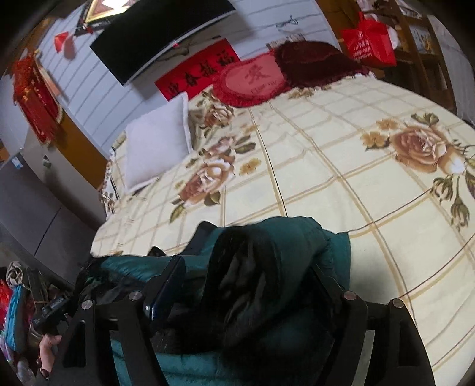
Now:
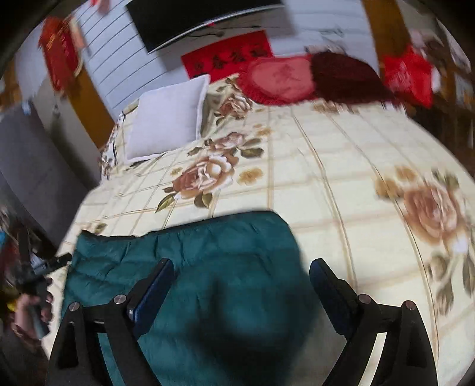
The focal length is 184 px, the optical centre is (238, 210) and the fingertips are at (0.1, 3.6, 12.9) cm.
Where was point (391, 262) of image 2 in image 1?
[398, 196]
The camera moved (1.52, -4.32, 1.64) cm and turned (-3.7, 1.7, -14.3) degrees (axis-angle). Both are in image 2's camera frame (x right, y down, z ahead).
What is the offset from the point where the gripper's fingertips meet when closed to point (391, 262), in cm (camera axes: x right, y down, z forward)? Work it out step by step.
In image 1: (398, 196)
Lens distortion: too large to triangulate
Estimated depth ≈ 16.2 cm
Right of the camera ≈ 18.9 cm
Down from the camera ≈ 6.4 cm
Offset = (right, down, depth) − fingertips = (18.9, 6.4, 16.2) − (0.1, 3.6, 12.9) = (18.8, 2.8, 3.3) cm
Would the fingertips close on that exact spot? no
